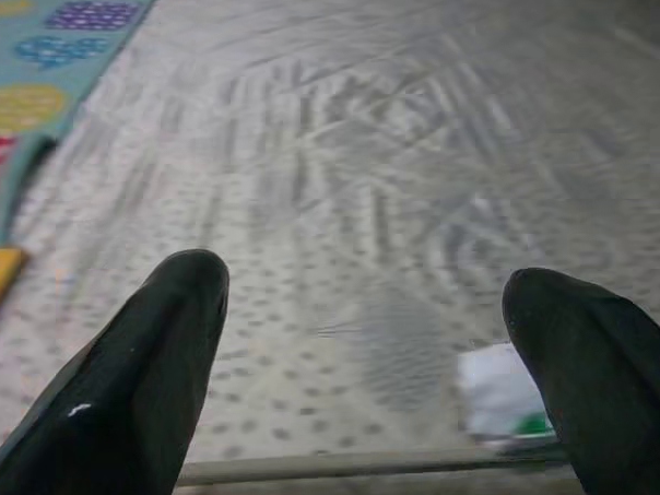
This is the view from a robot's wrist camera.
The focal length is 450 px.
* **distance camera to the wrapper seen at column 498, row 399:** 260 mm
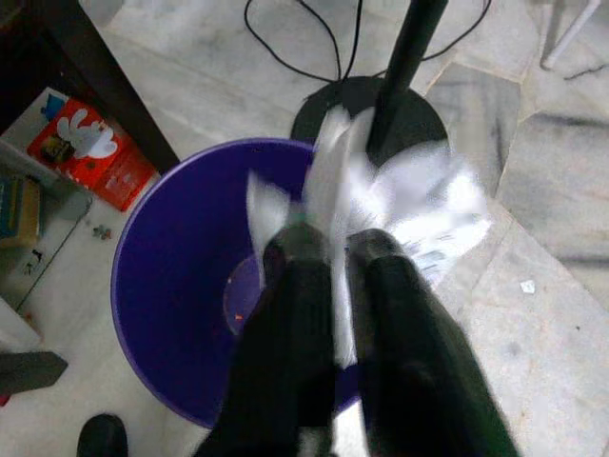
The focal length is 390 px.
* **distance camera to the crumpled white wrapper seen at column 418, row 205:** 115 mm
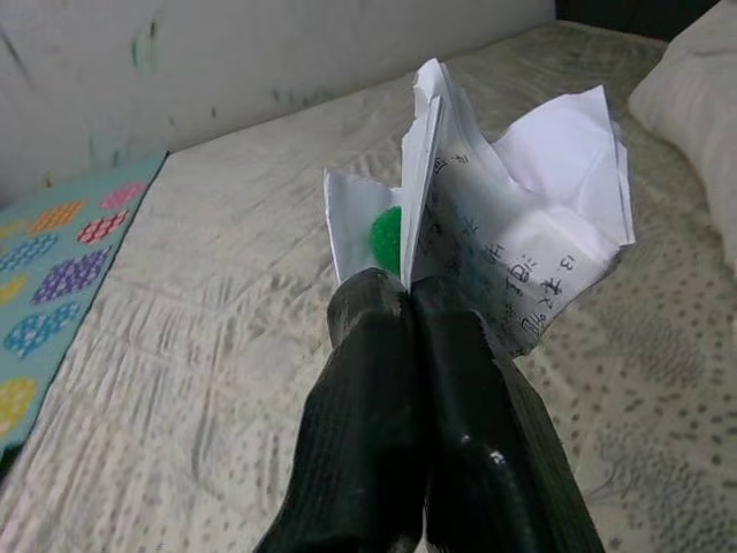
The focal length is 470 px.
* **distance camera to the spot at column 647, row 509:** 332 mm
